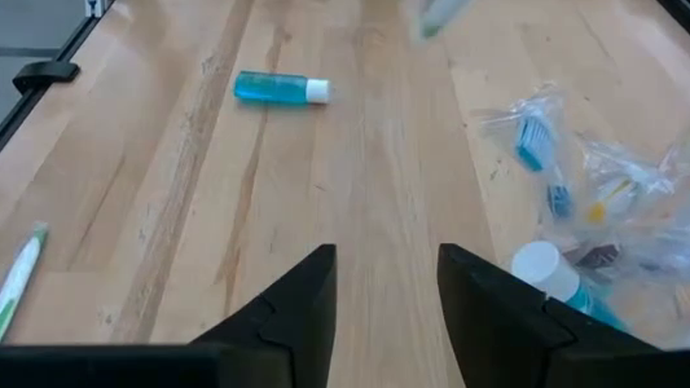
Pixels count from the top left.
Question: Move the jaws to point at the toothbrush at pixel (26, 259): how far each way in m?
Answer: left by 0.237 meters, down by 0.094 meters

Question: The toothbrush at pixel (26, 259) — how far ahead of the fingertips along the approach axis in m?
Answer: roughly 0.160 meters

